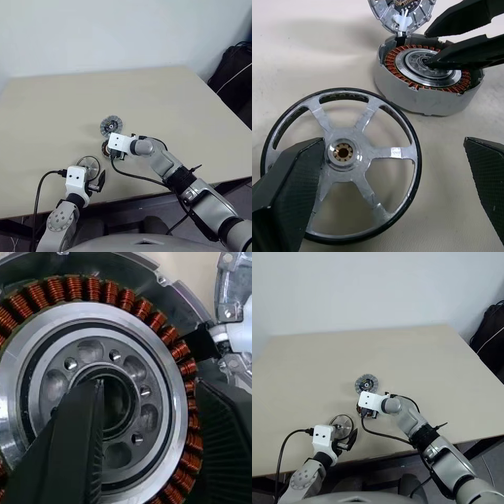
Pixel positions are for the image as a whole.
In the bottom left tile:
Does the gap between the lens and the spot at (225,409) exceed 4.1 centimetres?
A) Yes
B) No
A)
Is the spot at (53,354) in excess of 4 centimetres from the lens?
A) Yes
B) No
A)
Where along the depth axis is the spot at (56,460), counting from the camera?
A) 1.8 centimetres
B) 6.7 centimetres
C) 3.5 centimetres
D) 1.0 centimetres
B)
